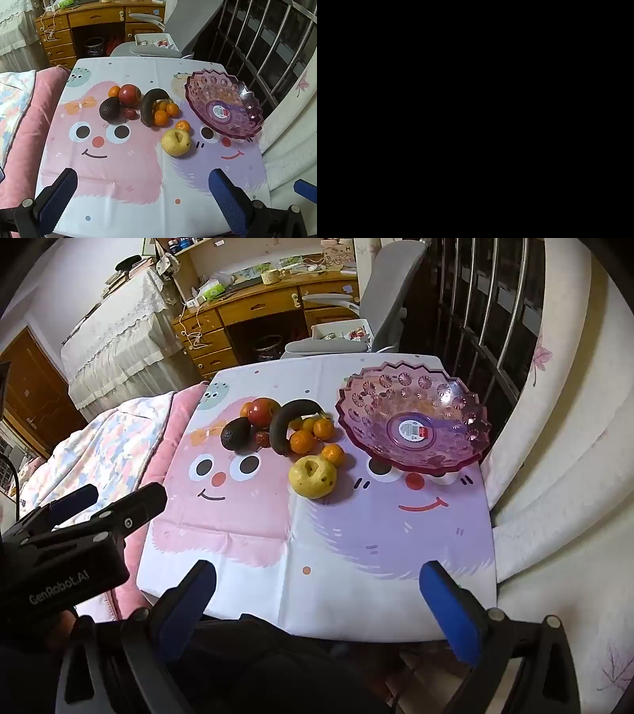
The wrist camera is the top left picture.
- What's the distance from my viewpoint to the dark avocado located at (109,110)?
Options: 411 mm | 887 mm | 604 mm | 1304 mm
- 411 mm
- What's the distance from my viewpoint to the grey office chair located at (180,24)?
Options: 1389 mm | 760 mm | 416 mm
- 760 mm
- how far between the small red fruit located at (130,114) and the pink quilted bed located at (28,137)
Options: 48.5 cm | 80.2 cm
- 48.5 cm
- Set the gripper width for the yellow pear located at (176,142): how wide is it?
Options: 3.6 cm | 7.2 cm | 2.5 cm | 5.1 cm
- 7.2 cm
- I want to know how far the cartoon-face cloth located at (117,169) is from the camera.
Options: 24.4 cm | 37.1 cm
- 37.1 cm
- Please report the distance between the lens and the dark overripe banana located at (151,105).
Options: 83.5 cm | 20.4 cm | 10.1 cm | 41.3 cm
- 41.3 cm
